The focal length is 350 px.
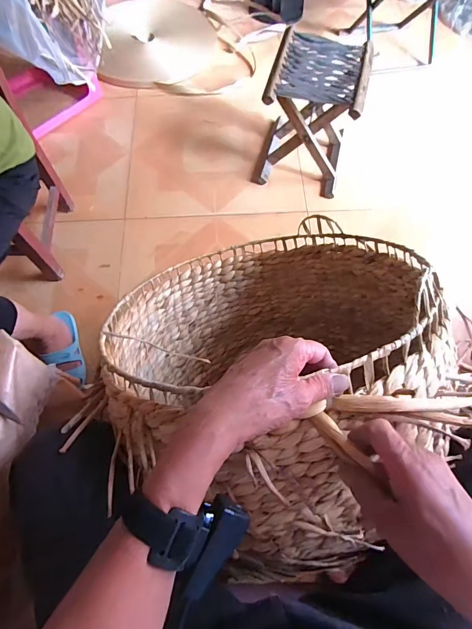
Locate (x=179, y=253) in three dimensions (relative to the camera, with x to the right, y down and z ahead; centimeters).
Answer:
(-17.0, -18.4, 107.2)

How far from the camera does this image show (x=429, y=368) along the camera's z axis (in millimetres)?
389

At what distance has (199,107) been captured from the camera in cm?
129.2

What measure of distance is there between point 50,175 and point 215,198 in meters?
0.486

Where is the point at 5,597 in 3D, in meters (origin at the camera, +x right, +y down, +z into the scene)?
(-0.285, 0.350, 0.438)

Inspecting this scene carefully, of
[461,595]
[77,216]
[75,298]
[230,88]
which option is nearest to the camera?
[461,595]

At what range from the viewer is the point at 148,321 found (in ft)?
2.289

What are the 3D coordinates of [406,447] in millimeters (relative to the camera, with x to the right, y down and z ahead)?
(140, 109, 286)

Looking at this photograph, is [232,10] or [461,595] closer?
[461,595]

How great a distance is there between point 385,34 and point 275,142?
869mm

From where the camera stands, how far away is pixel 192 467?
0.252 meters

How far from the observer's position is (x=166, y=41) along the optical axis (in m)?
1.491

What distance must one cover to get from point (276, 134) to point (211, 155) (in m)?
0.244

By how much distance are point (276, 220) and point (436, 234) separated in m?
0.530

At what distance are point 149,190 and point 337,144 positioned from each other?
67.2cm

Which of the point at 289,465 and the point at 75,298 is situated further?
the point at 75,298

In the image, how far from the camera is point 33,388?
1.800ft

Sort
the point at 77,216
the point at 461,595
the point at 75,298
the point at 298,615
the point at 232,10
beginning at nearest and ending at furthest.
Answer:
the point at 461,595, the point at 298,615, the point at 75,298, the point at 77,216, the point at 232,10

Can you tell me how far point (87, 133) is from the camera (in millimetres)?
1242

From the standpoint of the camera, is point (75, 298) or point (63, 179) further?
point (63, 179)

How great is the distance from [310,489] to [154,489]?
17.9 centimetres

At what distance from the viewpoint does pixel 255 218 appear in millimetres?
1134

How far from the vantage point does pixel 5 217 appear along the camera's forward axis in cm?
65.2
